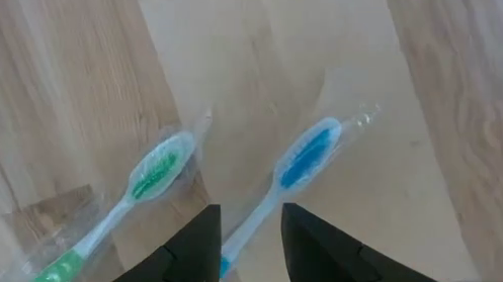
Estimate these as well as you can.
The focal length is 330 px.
jaw tip to the green toothbrush at pixel (152, 178) distance = 4 cm
the blue toothbrush at pixel (302, 165) lateral side relative to the gripper = Right
sensor-to-blue toothbrush at pixel (302, 165) distance = 12 cm
the blue toothbrush at pixel (302, 165) vertical misalignment, end effector frame = Up 1 cm
